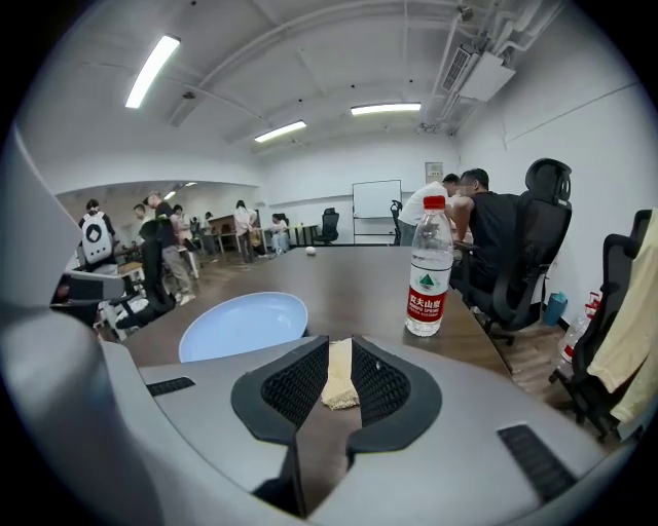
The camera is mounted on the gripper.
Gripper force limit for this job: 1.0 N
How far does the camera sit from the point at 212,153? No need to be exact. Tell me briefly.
Depth: 2.6 m.
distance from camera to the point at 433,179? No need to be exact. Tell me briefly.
That's 3.1 m.
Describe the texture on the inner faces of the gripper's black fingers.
A bumpy, grid-like texture
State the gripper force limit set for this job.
The gripper force limit is 1.0 N.
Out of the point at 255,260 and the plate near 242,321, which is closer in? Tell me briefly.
Closer: the plate near 242,321
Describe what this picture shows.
A gripper is poised over a brown table holding a light blue plate and a red-capped water bottle, in a white-walled room with several people and office chairs in the background.
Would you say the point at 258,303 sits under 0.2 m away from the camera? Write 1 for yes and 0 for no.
0
